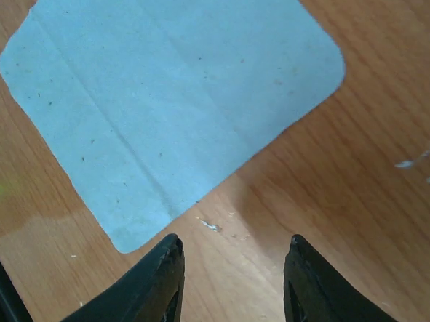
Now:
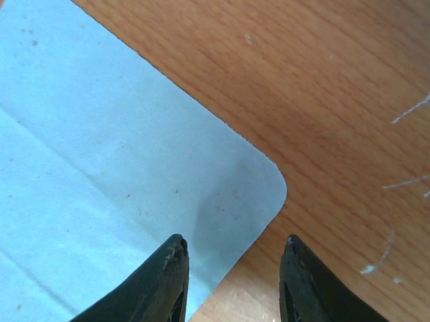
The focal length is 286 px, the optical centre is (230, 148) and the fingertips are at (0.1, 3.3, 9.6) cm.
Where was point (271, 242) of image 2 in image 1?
[318, 124]
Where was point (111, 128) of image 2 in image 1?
out of view
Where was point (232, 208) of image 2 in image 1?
[289, 84]
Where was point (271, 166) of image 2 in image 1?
[335, 50]
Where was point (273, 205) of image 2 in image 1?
[327, 87]
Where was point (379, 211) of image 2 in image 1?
out of view
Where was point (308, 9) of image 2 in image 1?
out of view
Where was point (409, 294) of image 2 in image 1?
out of view
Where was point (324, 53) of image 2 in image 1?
out of view
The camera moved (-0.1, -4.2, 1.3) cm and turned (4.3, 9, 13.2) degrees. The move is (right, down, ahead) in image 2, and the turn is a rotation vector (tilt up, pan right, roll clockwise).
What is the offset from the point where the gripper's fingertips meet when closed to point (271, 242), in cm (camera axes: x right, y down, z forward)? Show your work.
In image 1: (318, 124)
Lens distortion: small
Corrected for the turn = (318, 124) rotated by (-4.3, -9, -13.2) degrees = (266, 132)
Shift in y = 132 - 242 = -110 px
Pixels from centre = 132 - 148 = -16 px
Depth = (focal length * move down - pixels from centre * move ahead) / shift = (286 * (-4.2) - (-16) * 1.3) / (-110) = (-1201.2 - (-20.8)) / (-110) = -1180.4 / (-110) = 10.7 cm
Right of the camera = (x - centre x) * depth / focal length = (271 - 230) * 10.7 / 286 = 1.5 cm
Down from the camera = (y - centre y) * depth / focal length = (242 - 148) * 10.7 / 286 = 3.5 cm
From the fingertips = (right, down, depth) - fingertips = (1.5, 3.5, 10.7) - (0.1, 3.3, 9.6) = (1.4, 0.2, 1.1) cm
Would closing now pinch that exact spot? maybe
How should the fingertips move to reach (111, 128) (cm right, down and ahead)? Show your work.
In image 1: out of view, so can't triangulate
Depth by eye ~ 11.0 cm
Right of the camera = (x - centre x) * depth / focal length = (111 - 230) * 11.0 / 286 = -4.6 cm
Down from the camera = (y - centre y) * depth / focal length = (128 - 148) * 11.0 / 286 = -0.8 cm
From the fingertips = (right, down, depth) - fingertips = (-4.6, -0.8, 11.0) - (0.1, 3.3, 9.6) = (-4.7, -4.1, 1.4) cm
Would closing now pinch that exact spot? no
